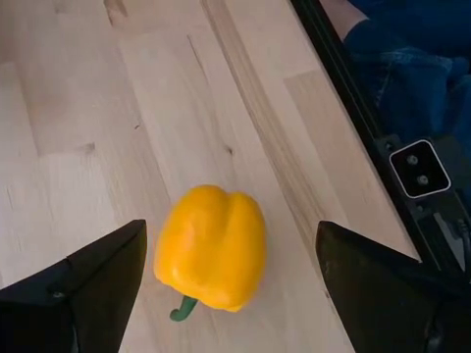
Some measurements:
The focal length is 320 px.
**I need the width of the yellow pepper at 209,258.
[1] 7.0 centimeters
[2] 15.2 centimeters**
1

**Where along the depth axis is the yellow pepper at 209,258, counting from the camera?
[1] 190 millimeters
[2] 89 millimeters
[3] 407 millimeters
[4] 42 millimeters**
1

